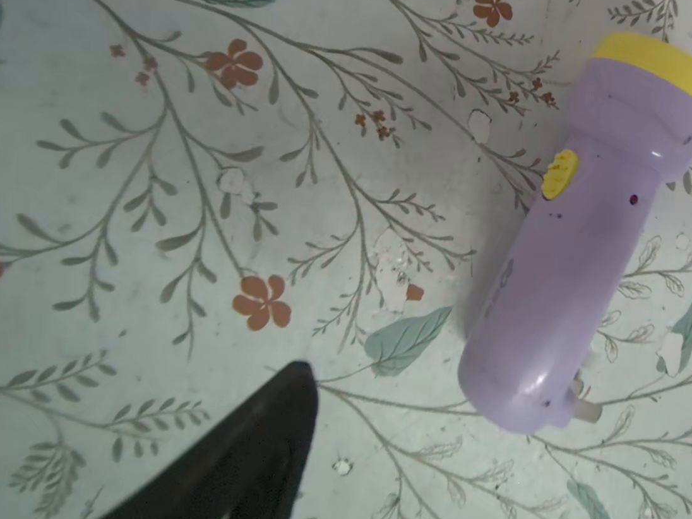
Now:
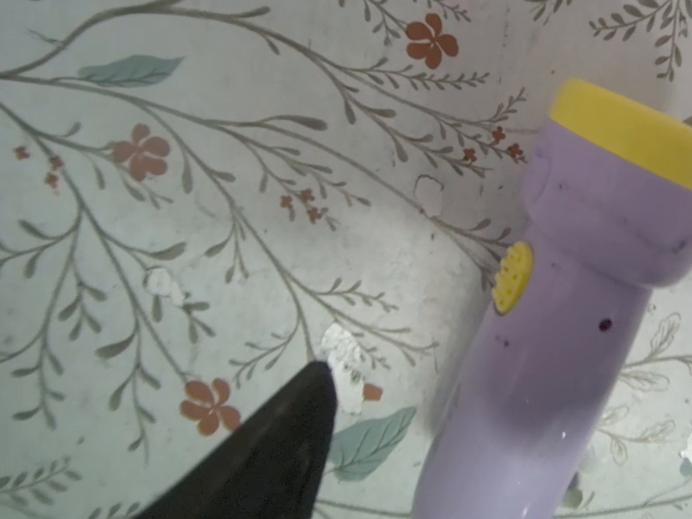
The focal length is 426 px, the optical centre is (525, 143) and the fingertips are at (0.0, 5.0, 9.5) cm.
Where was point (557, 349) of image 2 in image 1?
[598, 219]
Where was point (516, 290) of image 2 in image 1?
[567, 178]
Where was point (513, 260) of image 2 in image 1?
[562, 159]
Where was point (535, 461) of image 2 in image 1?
[575, 308]
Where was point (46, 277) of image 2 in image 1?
[119, 168]
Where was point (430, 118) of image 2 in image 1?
[486, 64]
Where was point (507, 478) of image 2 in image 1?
[555, 322]
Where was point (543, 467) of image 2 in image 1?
[585, 308]
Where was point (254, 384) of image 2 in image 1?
[308, 282]
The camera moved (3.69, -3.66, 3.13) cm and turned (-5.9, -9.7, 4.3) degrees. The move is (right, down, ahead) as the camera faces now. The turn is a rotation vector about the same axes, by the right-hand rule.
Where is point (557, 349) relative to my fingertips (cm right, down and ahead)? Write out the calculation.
Same point in image 1: (598, 219)
Lens distortion: small
Corrected for the turn = (598, 219) rotated by (5.9, 9.7, -4.3) degrees = (678, 168)
Disparity in y = 168 − 349 = -181 px
Pixels from centre = 168 − 143 = 25 px
Depth = (focal length × move down − pixels from centre × move ahead) ÷ disparity = (426 × (-3.66) − 25 × 3.13) ÷ (-181) = (-1559.16 − 78.25) ÷ (-181) = -1637.41 ÷ (-181) = 9.0 cm
Right of the camera ≈ 0.7 cm
Down from the camera ≈ 4.1 cm
Offset = (right, down, depth) − fingertips = (0.7, 4.1, 9.0) − (0.0, 5.0, 9.5) = (0.7, -0.9, -0.5) cm
Would the fingertips close on that exact spot? maybe
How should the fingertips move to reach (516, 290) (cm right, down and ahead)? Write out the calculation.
Same point in image 1: (567, 178)
Lens distortion: small
Corrected for the turn = (567, 178) rotated by (5.9, 9.7, -4.3) degrees = (642, 128)
Disparity in y = 128 − 290 = -162 px
Pixels from centre = 128 − 143 = -15 px
Depth = (focal length × move down − pixels from centre × move ahead) ÷ disparity = (426 × (-3.66) − (-15) × 3.13) ÷ (-162) = (-1559.16 − (-46.95)) ÷ (-162) = -1512.21 ÷ (-162) = 9.3 cm
Right of the camera ≈ -0.2 cm
Down from the camera ≈ 3.0 cm
Offset = (right, down, depth) − fingertips = (-0.2, 3.0, 9.3) − (0.0, 5.0, 9.5) = (-0.2, -2.0, -0.2) cm
Would the fingertips close on that exact spot? no
